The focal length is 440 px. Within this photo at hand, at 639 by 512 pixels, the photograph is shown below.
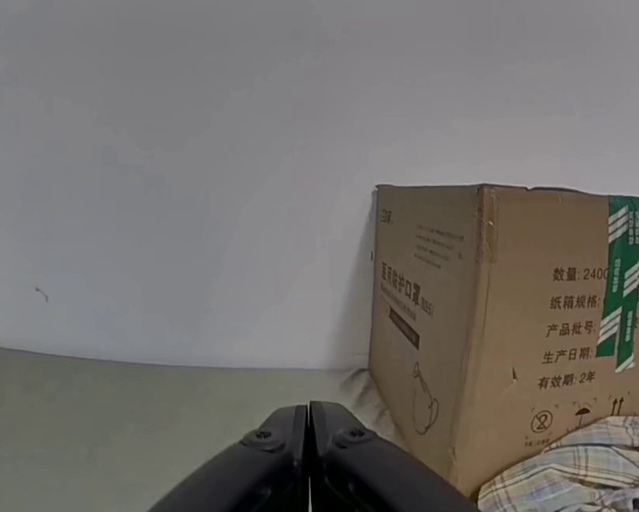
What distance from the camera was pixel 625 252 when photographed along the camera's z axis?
587mm

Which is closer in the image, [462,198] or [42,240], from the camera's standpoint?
[462,198]

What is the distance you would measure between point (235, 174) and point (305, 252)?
27.1cm

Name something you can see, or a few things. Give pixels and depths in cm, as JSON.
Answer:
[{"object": "checked cloth", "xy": [591, 477], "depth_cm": 52.7}]

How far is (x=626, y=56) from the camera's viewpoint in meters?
1.167

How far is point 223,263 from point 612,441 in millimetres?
954

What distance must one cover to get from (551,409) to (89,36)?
1355mm

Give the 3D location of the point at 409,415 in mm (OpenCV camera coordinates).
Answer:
(173, 310, 818)

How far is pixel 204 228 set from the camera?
1124 millimetres

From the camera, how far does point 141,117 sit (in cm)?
106.1

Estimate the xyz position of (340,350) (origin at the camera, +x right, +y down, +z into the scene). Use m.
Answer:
(0.059, 0.263, 1.217)

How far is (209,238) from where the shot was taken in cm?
113.0

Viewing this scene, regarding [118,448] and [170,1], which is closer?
[118,448]

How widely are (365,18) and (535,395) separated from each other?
39.23 inches

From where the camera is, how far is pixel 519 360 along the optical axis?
0.591 m

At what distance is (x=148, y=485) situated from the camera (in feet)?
2.054

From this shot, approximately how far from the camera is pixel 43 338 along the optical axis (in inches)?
43.86
